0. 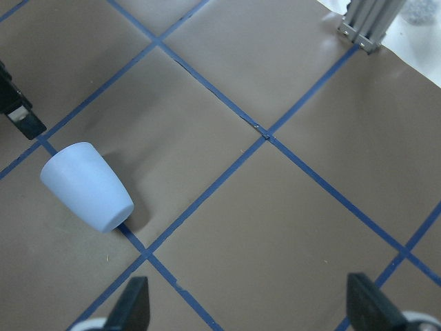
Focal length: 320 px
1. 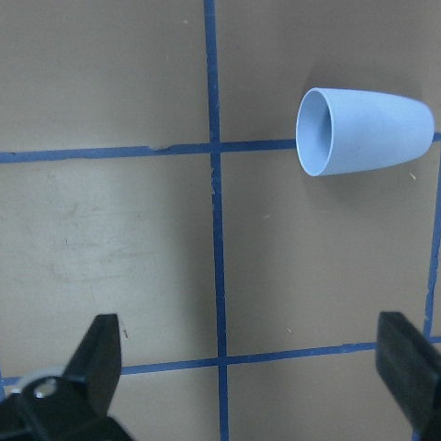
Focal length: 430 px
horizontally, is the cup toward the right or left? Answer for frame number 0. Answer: left
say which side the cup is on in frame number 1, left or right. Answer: right
